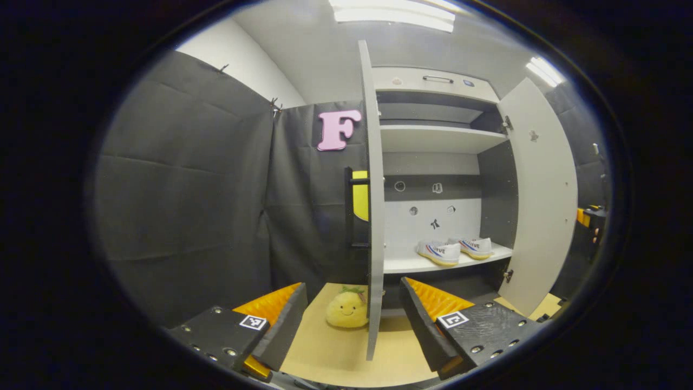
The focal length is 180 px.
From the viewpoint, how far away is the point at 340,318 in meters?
0.553

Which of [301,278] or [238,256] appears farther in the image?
[301,278]

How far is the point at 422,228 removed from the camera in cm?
75.4

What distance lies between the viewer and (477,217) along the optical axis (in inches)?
27.26

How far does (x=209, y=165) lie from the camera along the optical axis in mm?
640

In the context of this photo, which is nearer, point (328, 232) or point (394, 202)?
point (394, 202)

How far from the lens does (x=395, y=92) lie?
480 mm

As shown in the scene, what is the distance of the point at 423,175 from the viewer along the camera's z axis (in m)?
0.745

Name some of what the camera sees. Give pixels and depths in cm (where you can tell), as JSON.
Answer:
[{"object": "cabinet", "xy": [433, 135], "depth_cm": 51.8}, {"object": "plush toy", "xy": [346, 310], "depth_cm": 57.0}, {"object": "floor", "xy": [335, 352]}]

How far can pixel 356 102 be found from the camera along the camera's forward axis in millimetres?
1166

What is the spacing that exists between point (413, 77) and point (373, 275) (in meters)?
0.699

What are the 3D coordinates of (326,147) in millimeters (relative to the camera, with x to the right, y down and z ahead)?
(-138, -394, 1141)

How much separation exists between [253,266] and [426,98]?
4.229 ft

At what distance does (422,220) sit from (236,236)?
0.966m

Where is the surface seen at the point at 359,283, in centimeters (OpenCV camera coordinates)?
(9.1, 64.9, 103.7)

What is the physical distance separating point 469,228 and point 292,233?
3.458 ft

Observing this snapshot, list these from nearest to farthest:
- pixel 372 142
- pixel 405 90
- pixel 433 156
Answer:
pixel 372 142 < pixel 405 90 < pixel 433 156

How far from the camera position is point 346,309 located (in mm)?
573
